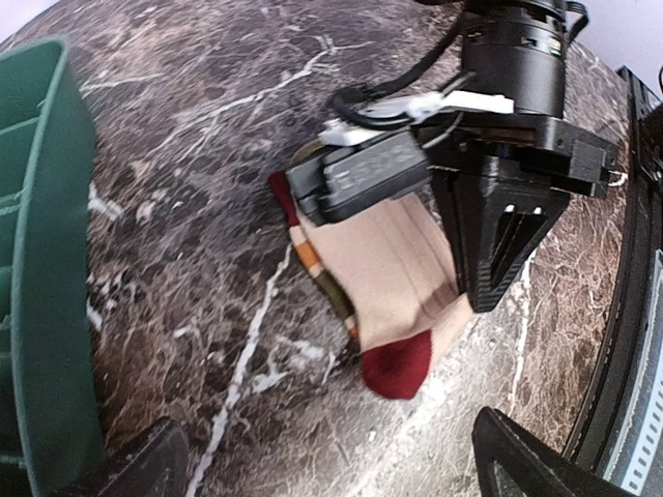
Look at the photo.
(1) How far would I have to move to get from point x=269, y=458 to the tan sock @ x=388, y=269 in a straight line, in cm? Tell me briefly.
Solution: Point x=269, y=458 and the tan sock @ x=388, y=269 are 12.7 centimeters apart.
(2) Roughly how far is point x=496, y=37 from point x=321, y=177 in the actual scene, in cm? Tell me briefly.
Solution: The straight-line distance between point x=496, y=37 and point x=321, y=177 is 10.7 centimeters.
(3) what's the gap in depth from point x=600, y=175 to point x=602, y=350
(in cm) Tell me briefly.
Solution: Point x=602, y=350 is more remote from the camera than point x=600, y=175 by 9.0 centimeters.
(4) Judging from the image, how far is point x=600, y=175 from point x=519, y=304, in cm? Tell me briefly.
Solution: distance from point x=600, y=175 to point x=519, y=304 is roughly 12.0 centimeters
(5) Given point x=209, y=149 and point x=496, y=37, return the one closer to the camera. Tell me briefly.
Solution: Out of point x=209, y=149 and point x=496, y=37, closest to the camera is point x=496, y=37.
(6) Can you see whether point x=321, y=177 or point x=519, y=304 is farther from the camera? Tell me briefly.
Solution: Measured from the camera, the farther of point x=321, y=177 and point x=519, y=304 is point x=519, y=304.
